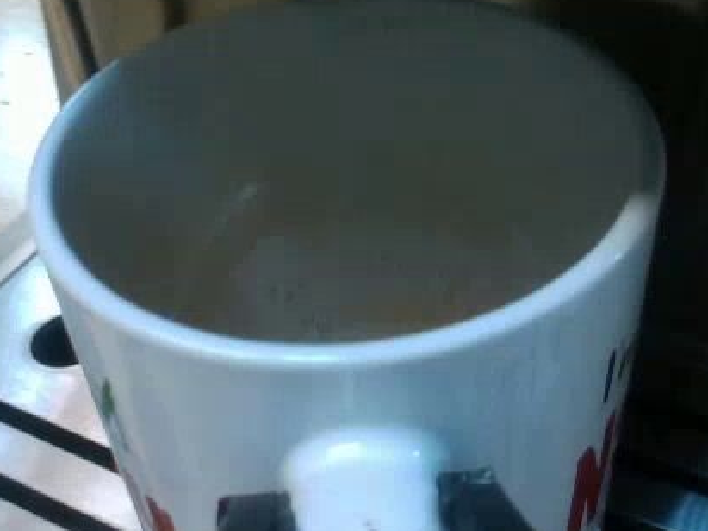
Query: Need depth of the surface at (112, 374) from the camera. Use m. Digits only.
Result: 0.129
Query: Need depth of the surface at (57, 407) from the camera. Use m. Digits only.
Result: 0.237
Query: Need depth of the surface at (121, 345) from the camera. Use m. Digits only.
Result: 0.122
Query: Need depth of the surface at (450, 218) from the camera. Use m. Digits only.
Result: 0.180
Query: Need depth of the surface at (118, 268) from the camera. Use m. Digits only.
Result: 0.154
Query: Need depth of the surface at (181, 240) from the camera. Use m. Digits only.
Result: 0.170
